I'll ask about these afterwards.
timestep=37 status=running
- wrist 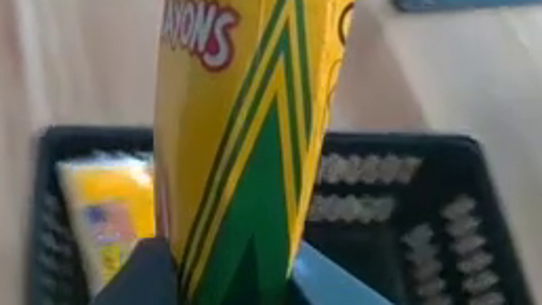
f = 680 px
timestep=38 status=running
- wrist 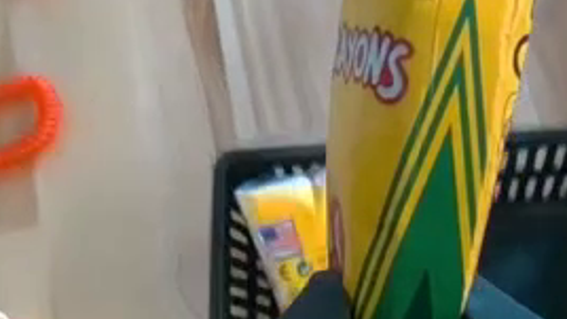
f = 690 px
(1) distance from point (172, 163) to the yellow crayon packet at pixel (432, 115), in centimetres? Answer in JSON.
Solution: {"value_cm": 24.5}
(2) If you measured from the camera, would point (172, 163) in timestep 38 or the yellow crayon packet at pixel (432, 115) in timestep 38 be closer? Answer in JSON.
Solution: {"value": "yellow crayon packet at pixel (432, 115) in timestep 38"}
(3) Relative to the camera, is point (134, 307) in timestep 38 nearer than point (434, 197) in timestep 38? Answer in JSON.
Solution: {"value": false}
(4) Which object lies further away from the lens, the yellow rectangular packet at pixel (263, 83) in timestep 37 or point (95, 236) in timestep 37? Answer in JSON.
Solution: {"value": "point (95, 236) in timestep 37"}
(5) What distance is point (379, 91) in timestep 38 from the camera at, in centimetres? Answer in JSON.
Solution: {"value_cm": 8.6}
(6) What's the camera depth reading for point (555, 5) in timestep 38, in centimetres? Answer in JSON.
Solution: {"value_cm": 30.7}
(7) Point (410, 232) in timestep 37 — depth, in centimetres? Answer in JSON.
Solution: {"value_cm": 27.4}
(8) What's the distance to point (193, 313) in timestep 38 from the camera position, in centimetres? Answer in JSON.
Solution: {"value_cm": 28.8}
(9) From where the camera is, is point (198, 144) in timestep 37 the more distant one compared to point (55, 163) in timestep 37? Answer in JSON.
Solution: {"value": false}
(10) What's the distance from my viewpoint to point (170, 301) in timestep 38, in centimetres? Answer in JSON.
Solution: {"value_cm": 29.2}
